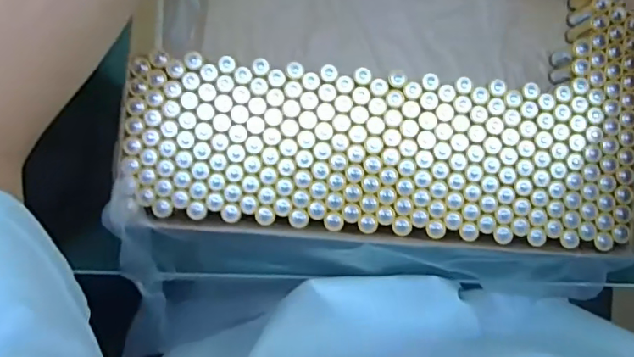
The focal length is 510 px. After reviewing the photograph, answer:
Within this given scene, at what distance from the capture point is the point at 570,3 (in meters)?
0.39

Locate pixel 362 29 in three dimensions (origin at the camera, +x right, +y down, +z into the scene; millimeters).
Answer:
(38, -123, 411)

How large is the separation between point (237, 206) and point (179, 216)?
0.144ft

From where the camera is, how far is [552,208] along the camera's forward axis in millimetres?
363

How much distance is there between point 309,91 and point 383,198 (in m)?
0.09

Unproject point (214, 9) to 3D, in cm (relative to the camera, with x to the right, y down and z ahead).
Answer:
(-8.2, -13.8, 41.5)

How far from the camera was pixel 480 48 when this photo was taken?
1.334ft

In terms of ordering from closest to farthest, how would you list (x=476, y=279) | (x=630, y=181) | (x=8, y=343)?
(x=8, y=343)
(x=630, y=181)
(x=476, y=279)

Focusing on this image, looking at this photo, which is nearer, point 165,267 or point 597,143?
point 597,143

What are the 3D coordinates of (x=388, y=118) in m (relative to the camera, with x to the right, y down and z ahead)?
(0.053, -0.045, 0.367)

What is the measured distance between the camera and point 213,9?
0.41 meters

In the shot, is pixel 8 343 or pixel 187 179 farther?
pixel 187 179

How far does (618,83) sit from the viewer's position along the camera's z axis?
0.35 metres

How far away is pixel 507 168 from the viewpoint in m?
0.36

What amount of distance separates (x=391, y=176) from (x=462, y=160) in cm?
5.3

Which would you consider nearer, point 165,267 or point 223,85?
point 223,85

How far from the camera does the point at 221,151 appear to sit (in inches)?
14.83

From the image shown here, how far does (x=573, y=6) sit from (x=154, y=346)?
415mm

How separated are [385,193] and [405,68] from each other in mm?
110

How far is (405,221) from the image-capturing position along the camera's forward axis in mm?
372

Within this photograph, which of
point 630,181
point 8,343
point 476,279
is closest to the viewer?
point 8,343

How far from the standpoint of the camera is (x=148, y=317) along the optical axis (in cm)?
43.4
